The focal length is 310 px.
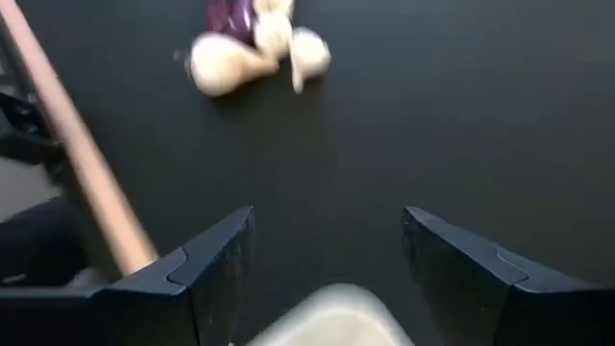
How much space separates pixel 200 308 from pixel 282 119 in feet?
0.735

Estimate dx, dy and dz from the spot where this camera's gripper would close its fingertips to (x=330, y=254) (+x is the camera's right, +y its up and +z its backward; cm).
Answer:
(0.7, -4.4, -13.8)

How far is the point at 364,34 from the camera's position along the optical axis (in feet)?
0.939

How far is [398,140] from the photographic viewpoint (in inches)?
10.30

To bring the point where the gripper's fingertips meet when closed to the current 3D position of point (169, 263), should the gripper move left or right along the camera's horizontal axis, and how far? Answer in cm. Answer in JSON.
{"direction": "left", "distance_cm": 4.0}

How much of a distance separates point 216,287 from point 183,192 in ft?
0.703

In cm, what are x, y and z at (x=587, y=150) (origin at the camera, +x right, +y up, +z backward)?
(22.3, 1.9, -24.6)

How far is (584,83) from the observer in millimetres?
258

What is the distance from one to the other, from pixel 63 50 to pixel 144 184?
0.568 feet

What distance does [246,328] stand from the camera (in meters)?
0.240

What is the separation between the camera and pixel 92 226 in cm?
26.8

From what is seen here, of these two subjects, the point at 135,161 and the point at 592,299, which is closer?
the point at 592,299

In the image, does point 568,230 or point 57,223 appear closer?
point 568,230

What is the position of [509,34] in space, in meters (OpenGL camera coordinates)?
(0.179, 0.124, -0.274)

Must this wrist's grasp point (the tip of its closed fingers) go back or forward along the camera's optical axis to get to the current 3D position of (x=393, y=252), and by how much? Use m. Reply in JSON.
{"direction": "forward", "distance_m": 0.133}

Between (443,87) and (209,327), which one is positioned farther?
(443,87)

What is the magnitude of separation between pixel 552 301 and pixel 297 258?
0.681 ft

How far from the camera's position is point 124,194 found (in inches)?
10.76

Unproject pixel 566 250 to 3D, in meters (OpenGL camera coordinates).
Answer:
(0.194, -0.057, -0.232)

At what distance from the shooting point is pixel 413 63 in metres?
0.276

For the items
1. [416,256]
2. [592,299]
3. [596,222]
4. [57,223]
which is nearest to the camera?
[592,299]

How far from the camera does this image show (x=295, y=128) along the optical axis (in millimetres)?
272

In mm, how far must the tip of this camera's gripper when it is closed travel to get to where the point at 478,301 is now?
49

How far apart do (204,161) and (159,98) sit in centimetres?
7.9

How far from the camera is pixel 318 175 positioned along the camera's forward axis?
261 millimetres

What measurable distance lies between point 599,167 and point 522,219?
7.4cm

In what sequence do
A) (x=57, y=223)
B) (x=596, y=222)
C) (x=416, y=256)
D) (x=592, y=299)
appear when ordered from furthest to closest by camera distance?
(x=57, y=223) → (x=596, y=222) → (x=416, y=256) → (x=592, y=299)
